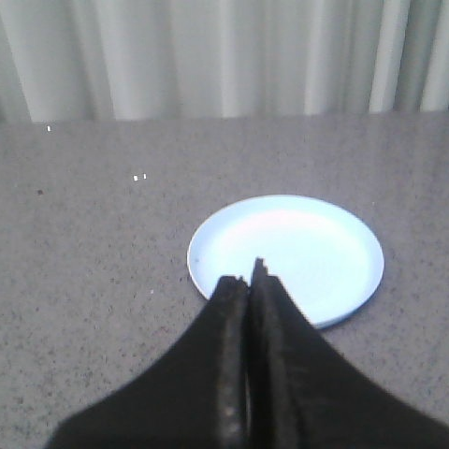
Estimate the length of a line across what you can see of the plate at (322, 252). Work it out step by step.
Actual size ≈ 18.4 cm
Edge pixels: (196, 231), (380, 279)
Size in pixels = sqrt((380 - 196)^2 + (279 - 231)^2) = 190 px
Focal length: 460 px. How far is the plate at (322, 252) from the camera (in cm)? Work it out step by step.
Distance from the camera = focal length * actual size / size in pixels = 460 * 18.4 / 190 = 44.5 cm
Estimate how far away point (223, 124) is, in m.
0.707
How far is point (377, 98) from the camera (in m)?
0.732
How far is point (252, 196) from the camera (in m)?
0.546
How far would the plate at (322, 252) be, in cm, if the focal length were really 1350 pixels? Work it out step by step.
Distance from the camera = focal length * actual size / size in pixels = 1350 * 18.4 / 190 = 130.7 cm
